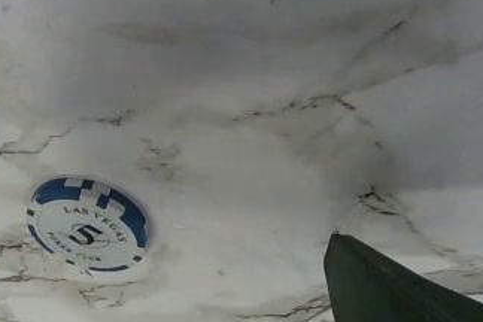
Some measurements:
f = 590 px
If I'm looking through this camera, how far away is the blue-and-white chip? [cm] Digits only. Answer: 18.4
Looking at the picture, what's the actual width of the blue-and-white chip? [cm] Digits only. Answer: 3.8
